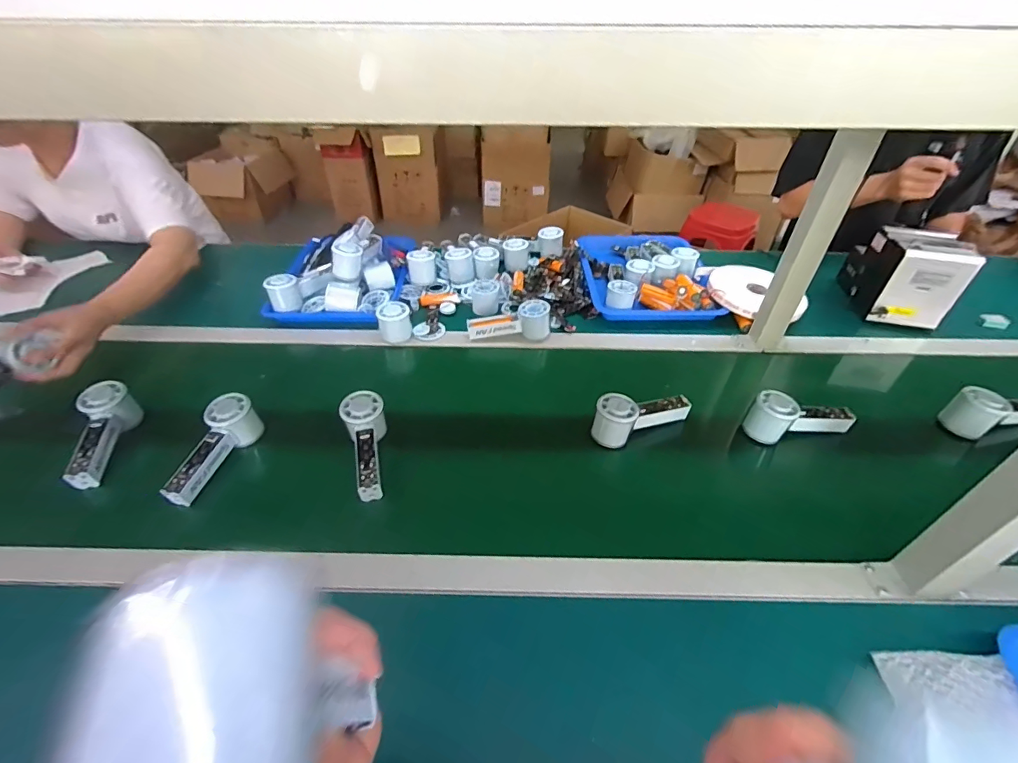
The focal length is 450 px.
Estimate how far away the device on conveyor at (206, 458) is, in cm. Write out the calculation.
Endpoints: (160, 493), (251, 403)
True size ≈ 17.1 cm
Apparent size = sqrt((251 - 160)^2 + (493 - 403)^2) = 128 px
Distance from the camera = focal length * true size / apparent size = 450 * 17.1 / 128 = 60.1 cm
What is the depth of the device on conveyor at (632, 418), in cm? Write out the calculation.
Endpoints: (593, 416), (686, 419)
True size ≈ 13.6 cm
Apparent size = sqrt((686 - 593)^2 + (419 - 416)^2) = 93 px
Distance from the camera = focal length * true size / apparent size = 450 * 13.6 / 93 = 65.8 cm
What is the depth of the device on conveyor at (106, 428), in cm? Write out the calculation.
Endpoints: (125, 384), (62, 479)
True size ≈ 15.3 cm
Apparent size = sqrt((125 - 62)^2 + (479 - 384)^2) = 114 px
Distance from the camera = focal length * true size / apparent size = 450 * 15.3 / 114 = 60.4 cm
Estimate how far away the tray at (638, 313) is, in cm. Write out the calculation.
Endpoints: (596, 310), (727, 310)
True size ≈ 28.1 cm
Apparent size = 727 - 596 = 131 px
Distance from the camera = focal length * true size / apparent size = 450 * 28.1 / 131 = 96.5 cm
